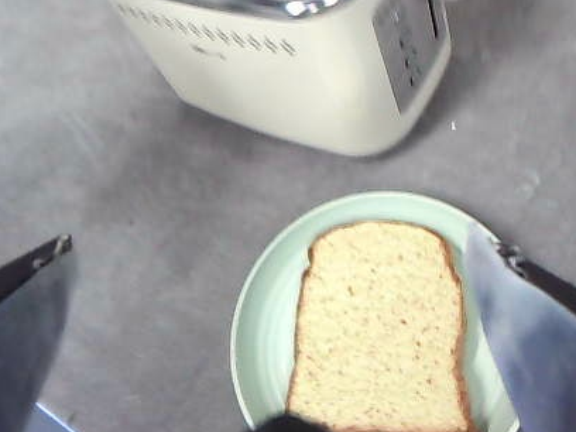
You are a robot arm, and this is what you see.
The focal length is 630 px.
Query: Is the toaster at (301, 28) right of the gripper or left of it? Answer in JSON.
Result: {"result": "right"}
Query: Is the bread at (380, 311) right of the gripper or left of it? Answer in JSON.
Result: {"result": "right"}
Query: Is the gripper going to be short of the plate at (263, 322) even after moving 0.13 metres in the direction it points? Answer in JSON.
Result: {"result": true}
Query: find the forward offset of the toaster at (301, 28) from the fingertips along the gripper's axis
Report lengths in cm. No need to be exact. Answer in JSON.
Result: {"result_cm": 28}
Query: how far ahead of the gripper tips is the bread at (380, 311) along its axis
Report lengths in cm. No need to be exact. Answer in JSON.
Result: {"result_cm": 24}
